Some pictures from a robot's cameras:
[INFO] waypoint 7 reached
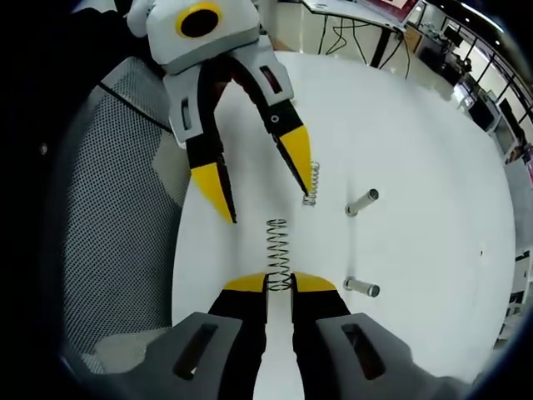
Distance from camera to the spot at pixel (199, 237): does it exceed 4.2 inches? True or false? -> true
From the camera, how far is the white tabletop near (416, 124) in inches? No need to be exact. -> 10 inches
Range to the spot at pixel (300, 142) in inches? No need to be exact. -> 5 inches
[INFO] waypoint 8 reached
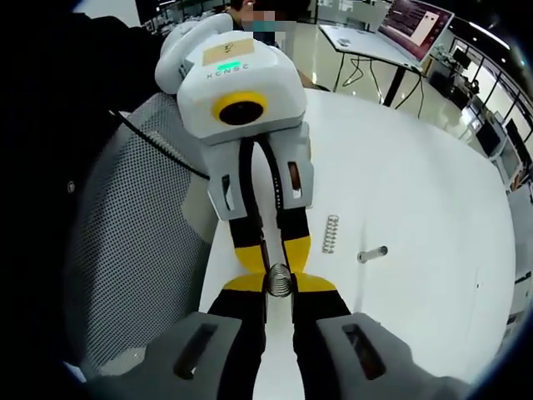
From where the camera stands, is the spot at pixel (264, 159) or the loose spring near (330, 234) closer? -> the loose spring near (330, 234)
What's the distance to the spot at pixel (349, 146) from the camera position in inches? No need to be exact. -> 12 inches
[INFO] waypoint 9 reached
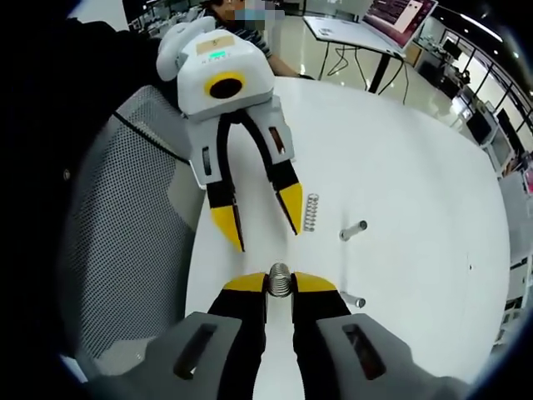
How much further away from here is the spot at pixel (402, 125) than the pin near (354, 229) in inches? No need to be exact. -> 6 inches
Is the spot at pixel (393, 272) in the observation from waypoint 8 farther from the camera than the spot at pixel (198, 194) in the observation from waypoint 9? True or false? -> false
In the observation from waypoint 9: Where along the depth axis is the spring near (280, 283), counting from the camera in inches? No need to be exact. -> 4 inches
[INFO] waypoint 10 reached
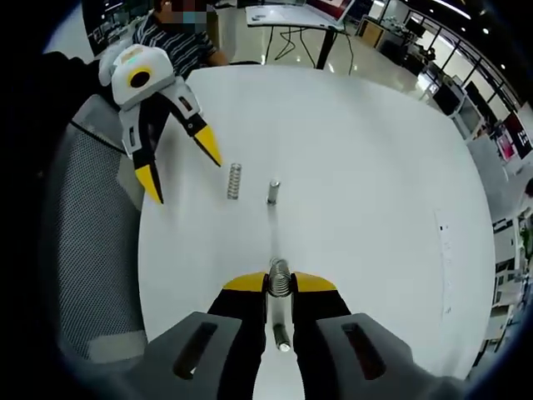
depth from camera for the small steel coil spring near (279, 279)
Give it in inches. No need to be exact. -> 4 inches
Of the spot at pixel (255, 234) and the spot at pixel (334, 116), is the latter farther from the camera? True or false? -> true
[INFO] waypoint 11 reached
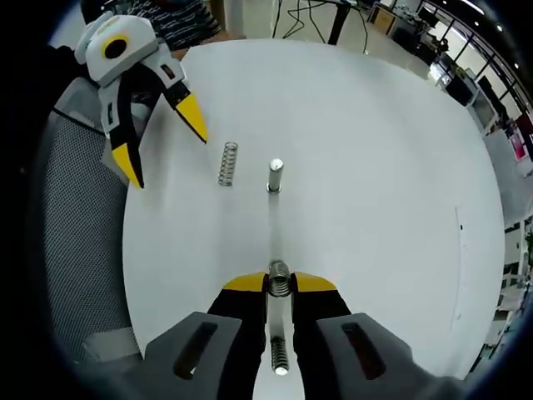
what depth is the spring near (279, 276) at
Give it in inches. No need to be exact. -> 5 inches
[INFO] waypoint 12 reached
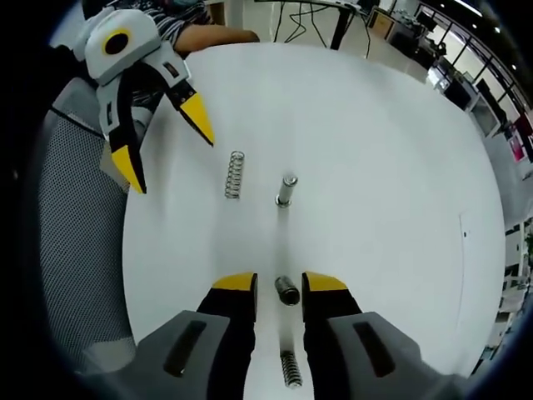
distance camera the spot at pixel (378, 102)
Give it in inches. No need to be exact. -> 10 inches
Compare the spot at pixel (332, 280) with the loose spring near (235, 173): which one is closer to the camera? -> the spot at pixel (332, 280)
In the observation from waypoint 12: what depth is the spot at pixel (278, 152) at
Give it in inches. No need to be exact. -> 8 inches
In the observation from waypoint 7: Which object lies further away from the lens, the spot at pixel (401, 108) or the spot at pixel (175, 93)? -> the spot at pixel (401, 108)
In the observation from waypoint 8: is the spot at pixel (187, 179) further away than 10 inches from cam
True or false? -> false
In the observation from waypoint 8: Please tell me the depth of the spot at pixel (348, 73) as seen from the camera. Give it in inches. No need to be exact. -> 43 inches
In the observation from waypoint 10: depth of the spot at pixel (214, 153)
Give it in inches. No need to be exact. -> 7 inches
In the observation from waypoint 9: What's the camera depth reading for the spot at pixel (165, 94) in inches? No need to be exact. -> 7 inches
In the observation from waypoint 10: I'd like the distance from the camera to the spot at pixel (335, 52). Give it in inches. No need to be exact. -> 77 inches
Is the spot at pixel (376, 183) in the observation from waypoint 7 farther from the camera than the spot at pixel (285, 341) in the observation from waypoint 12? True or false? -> true
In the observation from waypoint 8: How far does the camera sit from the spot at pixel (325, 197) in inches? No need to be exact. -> 10 inches
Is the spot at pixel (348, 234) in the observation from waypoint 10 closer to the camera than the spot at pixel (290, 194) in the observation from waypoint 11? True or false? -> false
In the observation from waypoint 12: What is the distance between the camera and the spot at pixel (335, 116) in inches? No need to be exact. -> 9 inches
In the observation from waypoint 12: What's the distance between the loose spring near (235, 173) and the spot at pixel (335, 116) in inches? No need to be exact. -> 7 inches
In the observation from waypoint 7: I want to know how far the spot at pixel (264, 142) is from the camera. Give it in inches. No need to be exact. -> 9 inches
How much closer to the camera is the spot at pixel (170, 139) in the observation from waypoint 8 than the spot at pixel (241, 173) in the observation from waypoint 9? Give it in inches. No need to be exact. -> 4 inches
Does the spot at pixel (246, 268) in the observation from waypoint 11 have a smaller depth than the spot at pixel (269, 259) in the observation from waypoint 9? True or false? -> true
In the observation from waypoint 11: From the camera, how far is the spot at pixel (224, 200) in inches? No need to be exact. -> 8 inches
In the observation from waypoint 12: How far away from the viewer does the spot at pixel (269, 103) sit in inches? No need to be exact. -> 9 inches
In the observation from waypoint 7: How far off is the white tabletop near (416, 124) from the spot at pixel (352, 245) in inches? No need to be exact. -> 12 inches
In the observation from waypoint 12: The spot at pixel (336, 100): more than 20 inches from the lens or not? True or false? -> false
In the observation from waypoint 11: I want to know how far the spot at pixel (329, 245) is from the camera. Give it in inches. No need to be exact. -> 7 inches
